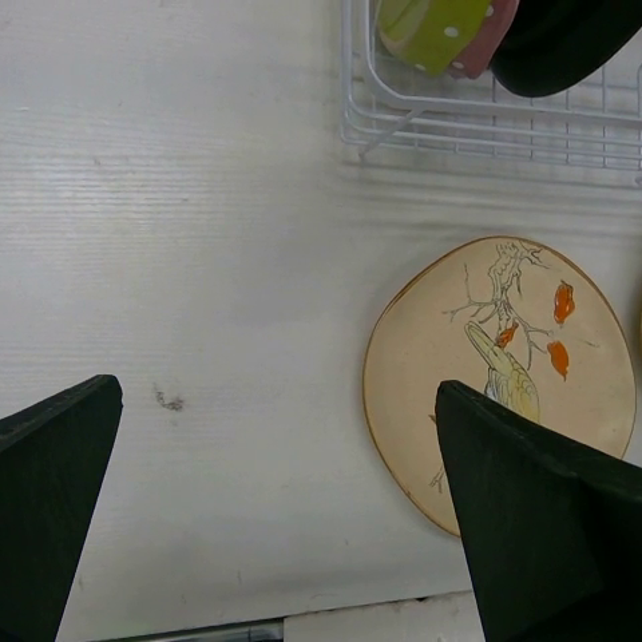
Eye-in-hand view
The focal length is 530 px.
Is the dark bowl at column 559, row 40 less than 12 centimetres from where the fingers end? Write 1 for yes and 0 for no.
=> 0
